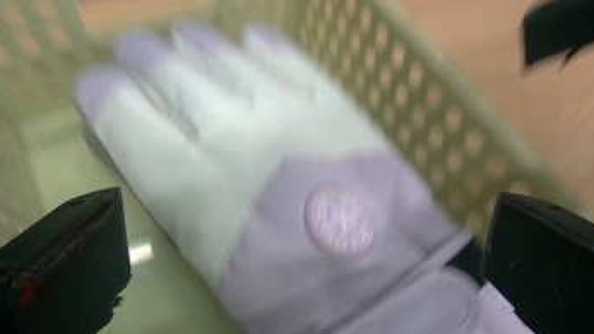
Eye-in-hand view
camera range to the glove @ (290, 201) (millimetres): 139
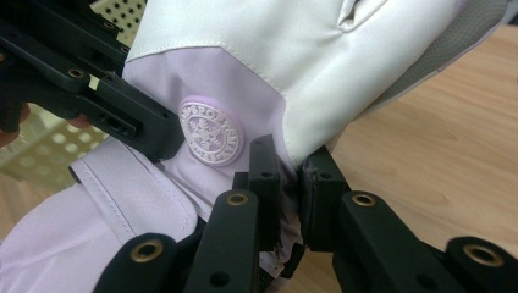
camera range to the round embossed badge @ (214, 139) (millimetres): 96
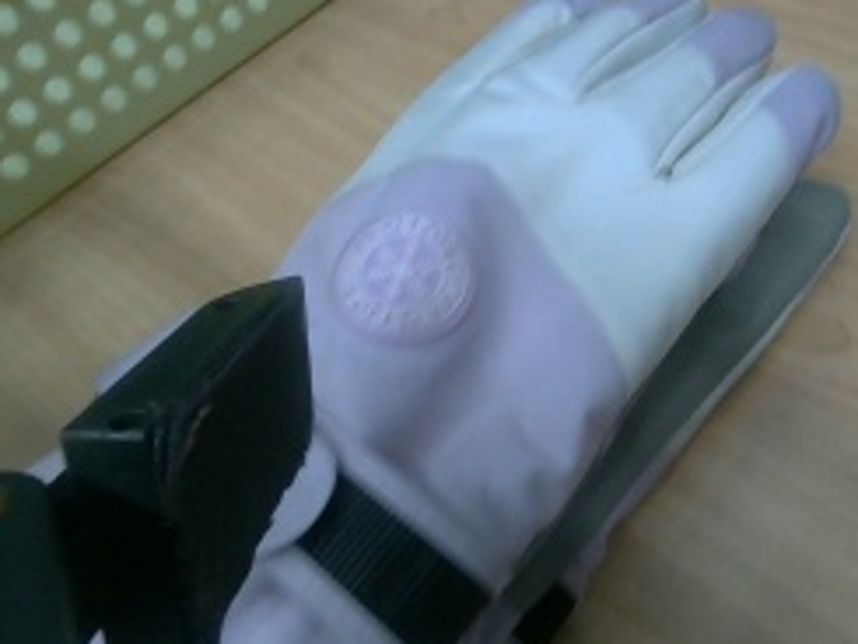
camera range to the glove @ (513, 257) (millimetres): 162
